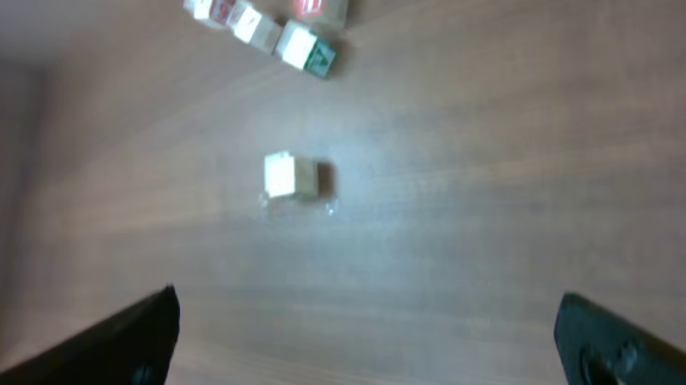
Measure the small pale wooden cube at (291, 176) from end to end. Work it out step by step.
Physical span ~ 4.3 cm
Edges: (265, 176), (317, 176)
Span in pixels = 317 - 265 = 52 px
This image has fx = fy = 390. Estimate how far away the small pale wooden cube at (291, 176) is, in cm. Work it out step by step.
Depth = focal length * physical span / span in pixels = 390 * 4.3 / 52 = 32.2 cm
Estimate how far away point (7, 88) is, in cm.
79.6
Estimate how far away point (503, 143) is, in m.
0.25
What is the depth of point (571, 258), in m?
0.22
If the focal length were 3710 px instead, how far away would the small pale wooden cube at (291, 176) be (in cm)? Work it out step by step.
Depth = focal length * physical span / span in pixels = 3710 * 4.3 / 52 = 306.8 cm
